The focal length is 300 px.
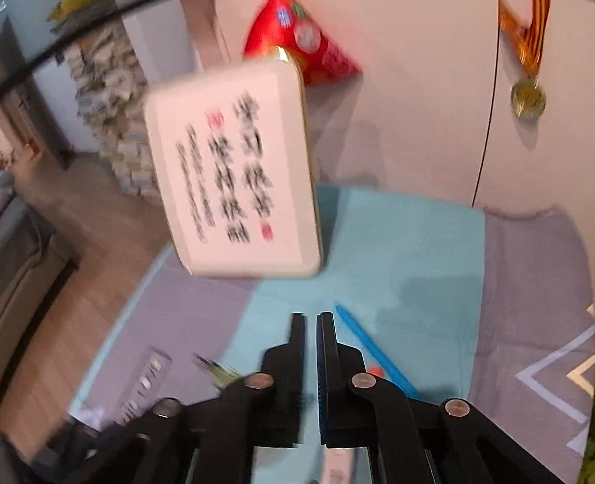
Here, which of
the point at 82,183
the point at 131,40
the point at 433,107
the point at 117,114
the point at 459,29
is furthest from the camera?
the point at 82,183

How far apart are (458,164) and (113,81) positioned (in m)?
1.144

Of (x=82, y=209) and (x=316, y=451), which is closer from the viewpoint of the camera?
(x=316, y=451)

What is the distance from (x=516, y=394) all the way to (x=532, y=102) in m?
0.408

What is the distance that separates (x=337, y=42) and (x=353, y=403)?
1.745ft

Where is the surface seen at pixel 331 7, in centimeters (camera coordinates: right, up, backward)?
(4.9, 38.3, -38.3)

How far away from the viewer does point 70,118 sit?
2.030 metres

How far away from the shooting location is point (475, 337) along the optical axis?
0.257 meters

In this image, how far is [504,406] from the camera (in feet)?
0.670

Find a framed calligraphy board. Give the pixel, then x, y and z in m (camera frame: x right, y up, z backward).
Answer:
[237, 173], at (-0.063, 0.072, -0.310)

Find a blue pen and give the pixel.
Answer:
[368,347]

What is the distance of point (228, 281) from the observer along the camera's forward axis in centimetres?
37.5

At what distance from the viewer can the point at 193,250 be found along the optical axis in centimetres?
37.2

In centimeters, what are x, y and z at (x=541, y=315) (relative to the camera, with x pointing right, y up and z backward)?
(26.6, -8.2, -24.4)

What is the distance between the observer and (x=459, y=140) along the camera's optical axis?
18.44 inches

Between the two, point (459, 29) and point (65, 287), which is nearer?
point (459, 29)

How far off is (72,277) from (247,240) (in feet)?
4.862

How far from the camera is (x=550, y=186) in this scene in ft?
1.363

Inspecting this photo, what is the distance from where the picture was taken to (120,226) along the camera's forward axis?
56.44 inches
